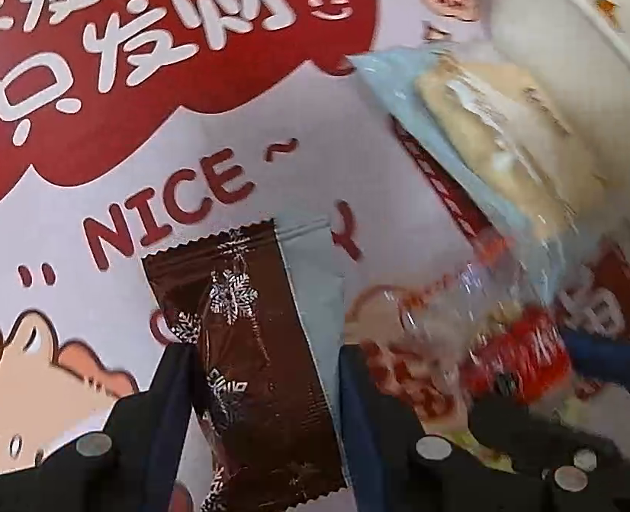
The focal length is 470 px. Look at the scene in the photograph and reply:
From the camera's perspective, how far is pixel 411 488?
0.248ft

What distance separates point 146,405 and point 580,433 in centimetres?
11.8

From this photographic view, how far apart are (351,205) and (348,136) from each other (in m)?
0.041

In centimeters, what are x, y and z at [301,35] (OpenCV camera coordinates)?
(-0.6, -13.9, 27.5)

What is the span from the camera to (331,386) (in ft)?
0.389

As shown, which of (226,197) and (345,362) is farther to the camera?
(226,197)

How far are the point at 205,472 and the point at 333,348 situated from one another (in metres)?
0.122

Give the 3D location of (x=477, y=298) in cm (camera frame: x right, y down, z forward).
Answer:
(5.9, 1.5, 16.2)

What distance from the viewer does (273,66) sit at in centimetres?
26.6

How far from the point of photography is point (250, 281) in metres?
0.123

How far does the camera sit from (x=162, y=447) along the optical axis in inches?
3.35

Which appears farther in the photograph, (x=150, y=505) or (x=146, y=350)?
(x=146, y=350)

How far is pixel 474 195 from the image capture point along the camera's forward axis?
0.219 meters

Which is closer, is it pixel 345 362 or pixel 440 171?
pixel 345 362

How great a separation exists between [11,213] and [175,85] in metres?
0.123

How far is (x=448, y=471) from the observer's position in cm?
7.5

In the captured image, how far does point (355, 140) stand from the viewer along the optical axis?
0.836 ft

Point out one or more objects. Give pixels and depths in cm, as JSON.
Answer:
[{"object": "brown snowflake-printed snack packet", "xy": [260, 372], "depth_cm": 11.7}, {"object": "tablecloth", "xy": [31, 197], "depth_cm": 23.0}]
